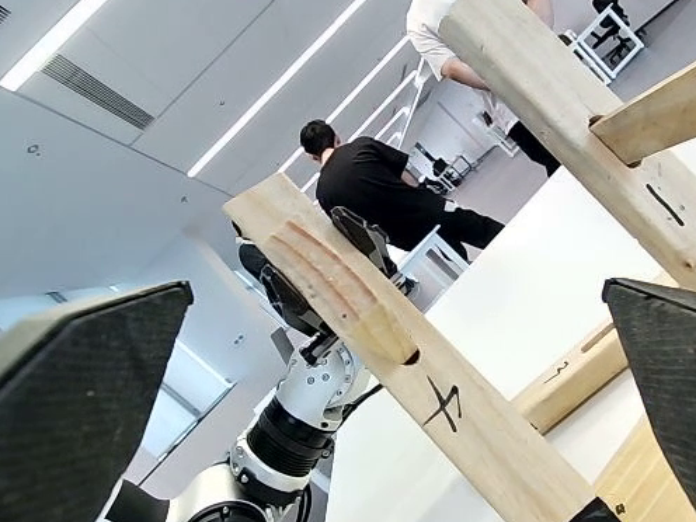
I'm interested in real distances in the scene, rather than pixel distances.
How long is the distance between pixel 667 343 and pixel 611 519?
0.145m

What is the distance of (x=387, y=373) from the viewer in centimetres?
18.7

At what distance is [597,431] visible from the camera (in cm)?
25.4

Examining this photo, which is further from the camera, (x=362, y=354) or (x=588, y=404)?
(x=588, y=404)

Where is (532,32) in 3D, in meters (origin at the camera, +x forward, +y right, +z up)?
(0.205, 0.090, 0.112)

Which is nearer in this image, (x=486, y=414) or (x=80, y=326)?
(x=80, y=326)

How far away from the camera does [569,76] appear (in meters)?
0.202

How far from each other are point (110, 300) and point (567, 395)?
297 millimetres

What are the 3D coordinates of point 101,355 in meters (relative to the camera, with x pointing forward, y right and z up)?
(0.071, -0.039, -0.015)

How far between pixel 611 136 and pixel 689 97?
41 mm

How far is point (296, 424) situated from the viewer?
1.095 feet

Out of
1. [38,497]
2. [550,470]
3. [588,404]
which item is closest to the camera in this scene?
[38,497]

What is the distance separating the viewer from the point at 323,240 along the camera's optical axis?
0.204m

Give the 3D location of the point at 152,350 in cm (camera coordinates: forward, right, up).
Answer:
(8.5, -3.7, -1.7)

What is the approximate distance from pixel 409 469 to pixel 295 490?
0.139 meters

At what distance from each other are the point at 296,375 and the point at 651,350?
0.922 feet

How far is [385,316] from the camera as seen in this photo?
0.620ft

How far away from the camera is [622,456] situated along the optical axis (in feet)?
0.659

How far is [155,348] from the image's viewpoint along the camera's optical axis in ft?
0.282

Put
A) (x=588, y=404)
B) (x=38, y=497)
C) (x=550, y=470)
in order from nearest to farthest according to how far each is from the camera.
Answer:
1. (x=38, y=497)
2. (x=550, y=470)
3. (x=588, y=404)

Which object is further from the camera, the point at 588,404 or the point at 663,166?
the point at 588,404

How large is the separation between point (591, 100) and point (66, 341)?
226mm

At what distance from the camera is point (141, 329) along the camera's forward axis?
8.2 cm
